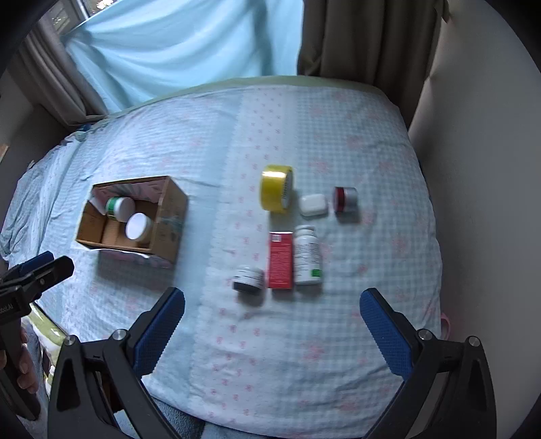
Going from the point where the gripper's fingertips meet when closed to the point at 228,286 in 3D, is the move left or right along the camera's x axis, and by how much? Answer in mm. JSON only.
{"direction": "left", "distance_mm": 85}

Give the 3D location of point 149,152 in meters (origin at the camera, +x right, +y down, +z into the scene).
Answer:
(-0.389, -0.251, 0.549)

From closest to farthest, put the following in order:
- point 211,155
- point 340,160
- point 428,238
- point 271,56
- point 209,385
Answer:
1. point 209,385
2. point 428,238
3. point 340,160
4. point 211,155
5. point 271,56

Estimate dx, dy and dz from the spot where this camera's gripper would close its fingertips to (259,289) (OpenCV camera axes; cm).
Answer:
(-2.1, 6.7, 22.4)

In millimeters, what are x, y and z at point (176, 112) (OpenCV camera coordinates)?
(-338, -427, 599)

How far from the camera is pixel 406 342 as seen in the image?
0.203 feet

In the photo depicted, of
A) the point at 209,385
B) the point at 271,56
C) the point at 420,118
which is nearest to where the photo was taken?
the point at 209,385

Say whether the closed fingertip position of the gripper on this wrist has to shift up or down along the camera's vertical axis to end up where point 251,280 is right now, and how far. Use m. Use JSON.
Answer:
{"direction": "down", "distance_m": 0.048}

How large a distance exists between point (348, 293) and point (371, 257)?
84mm

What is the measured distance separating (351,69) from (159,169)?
74.4 cm

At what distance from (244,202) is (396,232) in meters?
0.33

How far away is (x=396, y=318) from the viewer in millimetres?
78

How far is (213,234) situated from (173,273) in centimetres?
12.7

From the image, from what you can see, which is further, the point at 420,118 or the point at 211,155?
the point at 420,118

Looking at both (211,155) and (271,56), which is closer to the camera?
(211,155)

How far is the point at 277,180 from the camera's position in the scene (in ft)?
1.17

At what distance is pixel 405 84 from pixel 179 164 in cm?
82.3

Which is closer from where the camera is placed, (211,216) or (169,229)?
(169,229)

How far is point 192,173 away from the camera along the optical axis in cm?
49.1

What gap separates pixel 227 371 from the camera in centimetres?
32.3

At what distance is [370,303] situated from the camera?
10.4 cm

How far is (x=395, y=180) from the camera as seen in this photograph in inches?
16.42

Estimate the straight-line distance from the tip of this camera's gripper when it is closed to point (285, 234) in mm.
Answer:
248

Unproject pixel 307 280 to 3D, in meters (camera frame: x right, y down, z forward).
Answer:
(0.061, 0.082, 0.336)

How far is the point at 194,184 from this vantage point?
0.48 meters

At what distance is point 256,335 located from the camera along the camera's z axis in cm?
34.6

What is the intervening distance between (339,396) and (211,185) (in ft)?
1.75
